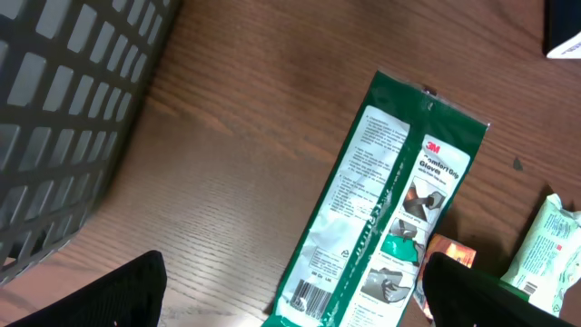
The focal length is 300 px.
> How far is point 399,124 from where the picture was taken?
roughly 0.313 metres
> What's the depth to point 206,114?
roughly 0.308 metres
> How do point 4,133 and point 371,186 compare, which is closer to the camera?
point 4,133
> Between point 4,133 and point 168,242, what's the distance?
roughly 0.196 metres
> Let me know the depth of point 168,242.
roughly 0.311 metres
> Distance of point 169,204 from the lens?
roughly 0.309 metres
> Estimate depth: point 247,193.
roughly 0.313 metres
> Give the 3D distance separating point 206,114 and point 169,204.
roughly 0.102 metres
